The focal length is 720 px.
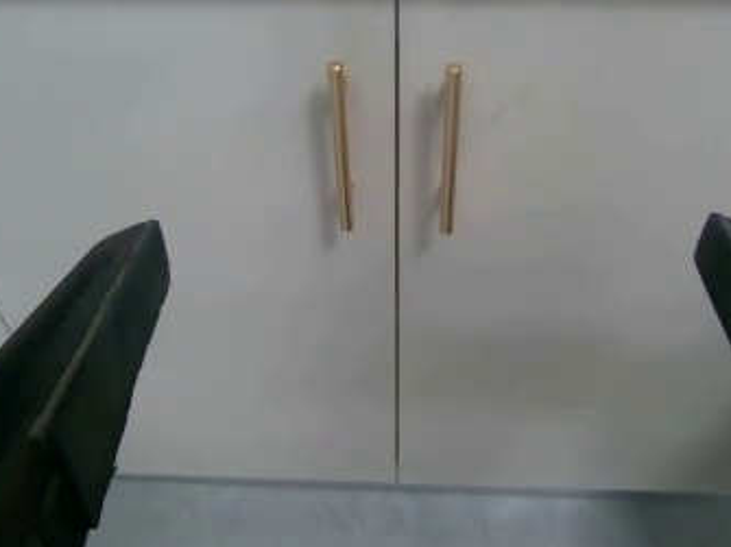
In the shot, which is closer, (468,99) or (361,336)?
(468,99)

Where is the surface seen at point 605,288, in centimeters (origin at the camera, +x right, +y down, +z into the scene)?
(20.5, 1.3, 61.1)

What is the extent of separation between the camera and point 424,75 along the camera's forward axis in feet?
1.55

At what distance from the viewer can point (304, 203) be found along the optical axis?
558 millimetres

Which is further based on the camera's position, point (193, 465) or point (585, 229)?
point (193, 465)

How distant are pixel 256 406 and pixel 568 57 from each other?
0.48 metres

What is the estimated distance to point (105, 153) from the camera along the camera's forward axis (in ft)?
1.76

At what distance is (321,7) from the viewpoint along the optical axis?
0.44 m

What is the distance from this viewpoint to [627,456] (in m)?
0.80

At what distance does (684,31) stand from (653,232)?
171 millimetres

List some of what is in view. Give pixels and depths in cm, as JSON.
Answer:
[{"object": "cabinet doors", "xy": [382, 147], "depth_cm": 51.6}]

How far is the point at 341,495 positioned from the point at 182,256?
51.2cm

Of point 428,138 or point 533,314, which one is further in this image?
point 533,314

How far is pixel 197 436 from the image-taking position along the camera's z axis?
0.82 meters

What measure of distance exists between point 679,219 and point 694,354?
0.585 ft

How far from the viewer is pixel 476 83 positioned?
474 mm

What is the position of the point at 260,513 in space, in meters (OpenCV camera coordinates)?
(-0.142, 0.325, 0.979)

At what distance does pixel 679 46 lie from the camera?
1.463ft
